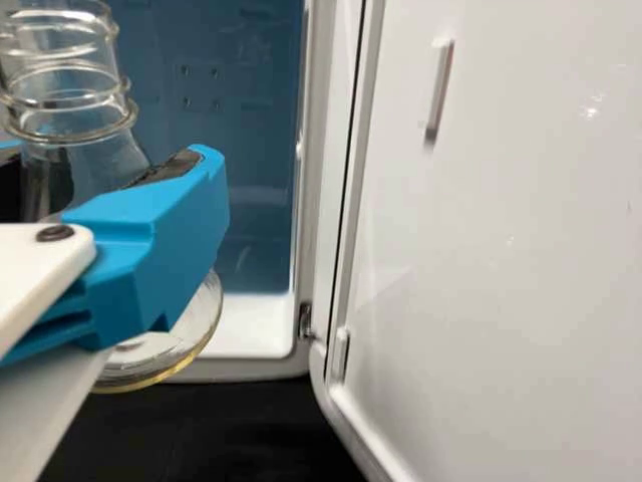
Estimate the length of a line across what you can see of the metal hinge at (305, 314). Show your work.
Physical size ≈ 2.8 cm
Opposite edges: (305, 301), (305, 338)
Apparent size = 338 - 301 = 37 px
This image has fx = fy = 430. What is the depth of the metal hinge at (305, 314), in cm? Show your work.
Distance = focal length * physical size / apparent size = 430 * 2.8 / 37 = 32.5 cm
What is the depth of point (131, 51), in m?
0.436
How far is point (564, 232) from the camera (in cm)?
14.8
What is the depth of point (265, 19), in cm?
43.3
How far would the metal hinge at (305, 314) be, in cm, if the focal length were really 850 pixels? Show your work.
Distance = focal length * physical size / apparent size = 850 * 2.8 / 37 = 64.3 cm
